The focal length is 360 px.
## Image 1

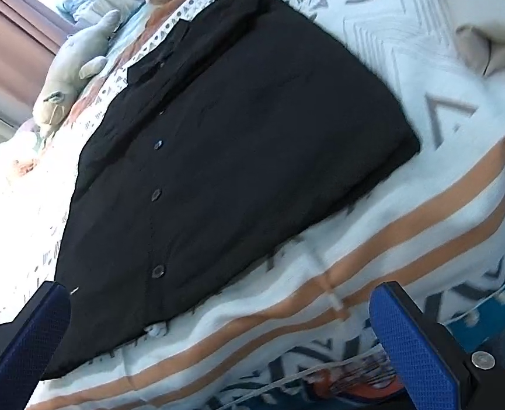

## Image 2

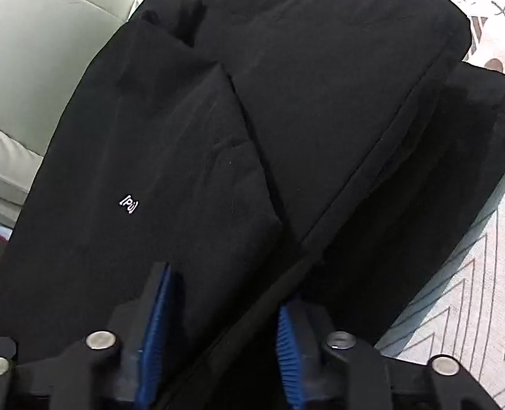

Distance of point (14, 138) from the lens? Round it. Seen from the camera, point (14, 138) lies at a depth of 49 cm.
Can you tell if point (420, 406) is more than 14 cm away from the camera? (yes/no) no
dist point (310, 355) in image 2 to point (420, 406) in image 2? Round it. Straight-line distance, point (310, 355) in image 2 to point (420, 406) in image 2: 3 cm.
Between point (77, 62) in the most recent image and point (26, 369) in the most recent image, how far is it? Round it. Point (26, 369) in the most recent image and point (77, 62) in the most recent image sit about 56 cm from each other.
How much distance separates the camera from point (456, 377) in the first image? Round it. The depth of point (456, 377) in the first image is 7 cm.
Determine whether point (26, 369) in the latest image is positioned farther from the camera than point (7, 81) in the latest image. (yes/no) no
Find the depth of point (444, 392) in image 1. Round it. From the lens, point (444, 392) in image 1 is about 7 cm away.
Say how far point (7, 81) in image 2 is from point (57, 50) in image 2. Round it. Measured in 3D, the distance from point (7, 81) in image 2 to point (57, 50) in image 2 is 9 cm.
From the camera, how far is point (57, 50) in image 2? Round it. The distance between the camera and point (57, 50) in image 2 comes out to 49 cm.
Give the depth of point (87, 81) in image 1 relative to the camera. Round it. Measured from the camera, point (87, 81) in image 1 is 140 cm away.
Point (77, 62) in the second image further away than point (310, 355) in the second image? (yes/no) yes
